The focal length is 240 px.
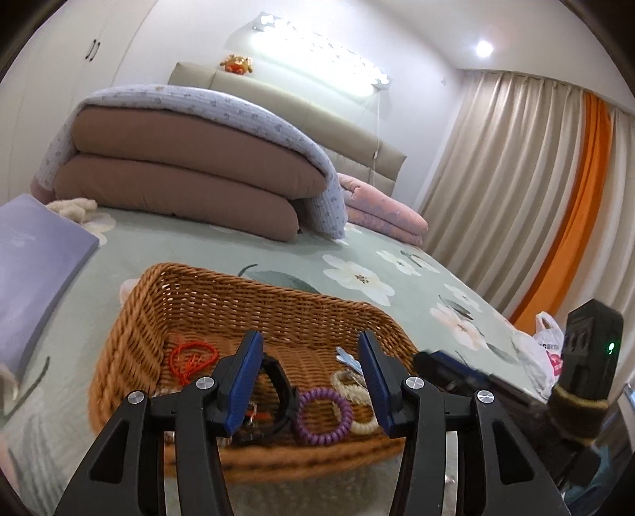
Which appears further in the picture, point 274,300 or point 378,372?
point 274,300

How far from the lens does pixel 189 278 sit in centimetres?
21.9

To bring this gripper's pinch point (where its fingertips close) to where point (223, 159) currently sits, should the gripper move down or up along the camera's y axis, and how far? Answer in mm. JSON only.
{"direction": "up", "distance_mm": 268}

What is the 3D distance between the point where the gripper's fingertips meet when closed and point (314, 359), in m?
0.14

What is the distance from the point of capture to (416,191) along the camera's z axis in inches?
85.44

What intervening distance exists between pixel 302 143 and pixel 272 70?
1404 millimetres

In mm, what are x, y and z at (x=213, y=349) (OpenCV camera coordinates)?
(-93, 73, 207)

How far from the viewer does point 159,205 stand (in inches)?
16.43

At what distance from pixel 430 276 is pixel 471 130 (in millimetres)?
1786

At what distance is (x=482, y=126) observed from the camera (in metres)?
1.50

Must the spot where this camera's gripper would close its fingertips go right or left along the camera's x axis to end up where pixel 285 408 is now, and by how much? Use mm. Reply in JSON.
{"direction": "left", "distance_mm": 20}

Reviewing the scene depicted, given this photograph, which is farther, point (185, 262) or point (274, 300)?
point (185, 262)

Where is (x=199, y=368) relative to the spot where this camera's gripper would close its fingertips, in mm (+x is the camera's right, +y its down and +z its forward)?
(-97, 48, 51)

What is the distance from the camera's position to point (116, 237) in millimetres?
306

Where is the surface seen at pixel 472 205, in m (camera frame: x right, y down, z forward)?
(1.316, -0.545, 1.660)

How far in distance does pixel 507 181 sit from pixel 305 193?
1800 millimetres

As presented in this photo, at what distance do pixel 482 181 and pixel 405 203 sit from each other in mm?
807

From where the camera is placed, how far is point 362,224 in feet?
4.20

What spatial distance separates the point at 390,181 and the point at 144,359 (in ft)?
6.87

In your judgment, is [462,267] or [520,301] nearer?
[520,301]

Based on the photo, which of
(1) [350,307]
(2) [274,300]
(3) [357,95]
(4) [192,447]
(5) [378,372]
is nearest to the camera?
(4) [192,447]

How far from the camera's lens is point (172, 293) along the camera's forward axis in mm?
211

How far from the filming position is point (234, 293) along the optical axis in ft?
0.78

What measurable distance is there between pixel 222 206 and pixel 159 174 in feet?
0.51

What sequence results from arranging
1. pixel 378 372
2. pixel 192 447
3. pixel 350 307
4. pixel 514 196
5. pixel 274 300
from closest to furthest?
1. pixel 192 447
2. pixel 378 372
3. pixel 274 300
4. pixel 350 307
5. pixel 514 196

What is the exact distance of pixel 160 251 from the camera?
33.4 centimetres

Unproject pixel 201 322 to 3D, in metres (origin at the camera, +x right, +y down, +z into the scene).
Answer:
(-0.113, 0.051, 0.228)
